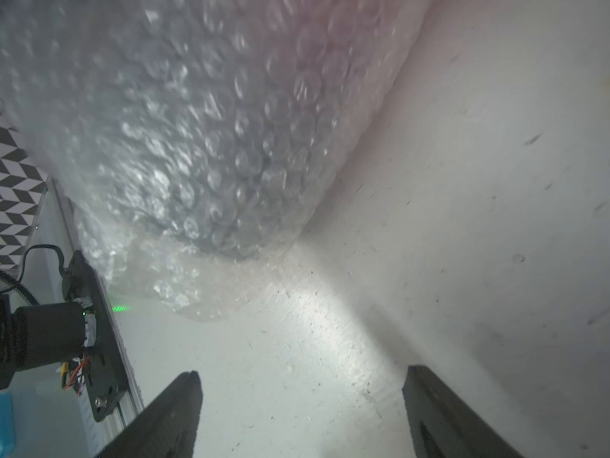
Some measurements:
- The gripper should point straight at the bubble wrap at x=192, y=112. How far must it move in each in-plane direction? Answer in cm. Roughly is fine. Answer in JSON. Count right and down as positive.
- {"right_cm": -2, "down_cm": -8}
